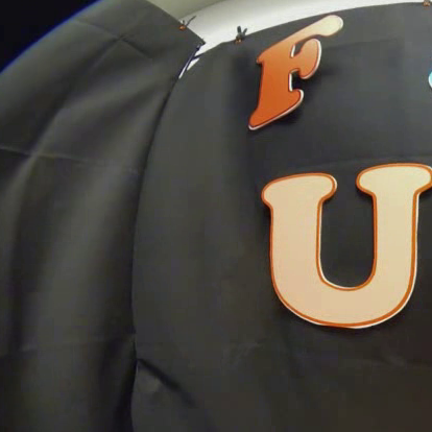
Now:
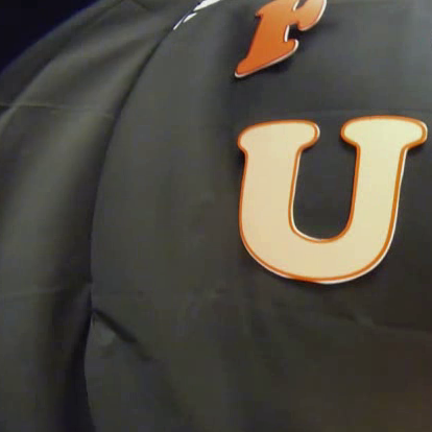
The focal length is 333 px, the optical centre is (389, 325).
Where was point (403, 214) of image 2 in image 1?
[422, 257]
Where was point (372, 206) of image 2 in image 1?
[393, 252]
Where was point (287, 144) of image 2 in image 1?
[308, 197]
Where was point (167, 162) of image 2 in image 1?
[196, 219]
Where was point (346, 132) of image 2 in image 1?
[361, 181]
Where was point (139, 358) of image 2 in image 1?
[184, 402]
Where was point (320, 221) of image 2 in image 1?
[347, 270]
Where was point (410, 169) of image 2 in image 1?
[424, 213]
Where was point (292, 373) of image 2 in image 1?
[333, 412]
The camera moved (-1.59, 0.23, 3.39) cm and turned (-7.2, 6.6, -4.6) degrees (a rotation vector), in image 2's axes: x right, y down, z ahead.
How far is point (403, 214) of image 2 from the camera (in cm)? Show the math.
Match in image 1: (422, 257)
Lens distortion: too large to triangulate
Estimated depth: about 50.4 cm
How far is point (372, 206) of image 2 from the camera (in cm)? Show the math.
Match in image 1: (393, 252)
Lens distortion: too large to triangulate
Estimated depth: about 50.7 cm
